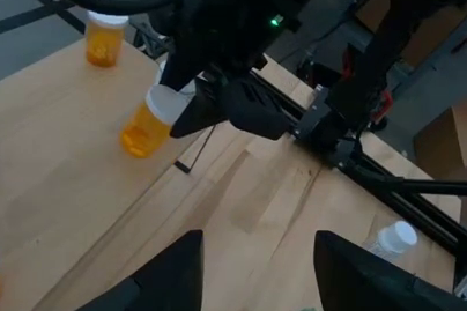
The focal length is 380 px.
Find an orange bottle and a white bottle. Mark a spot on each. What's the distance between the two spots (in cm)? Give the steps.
Orange bottle: at (146, 134), depth ≈ 37.5 cm
White bottle: at (394, 241), depth ≈ 59.5 cm
Offset in the image plane ≈ 37.4 cm
Depth offset = 59.5 - 37.5 = 22.0 cm
Total distance = sqrt(offset in the image plane^2 + depth offset^2) = sqrt(37.4^2 + 22.0^2) = 43.4 cm
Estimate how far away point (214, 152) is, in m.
0.663
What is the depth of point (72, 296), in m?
0.445
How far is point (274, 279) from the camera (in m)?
0.569
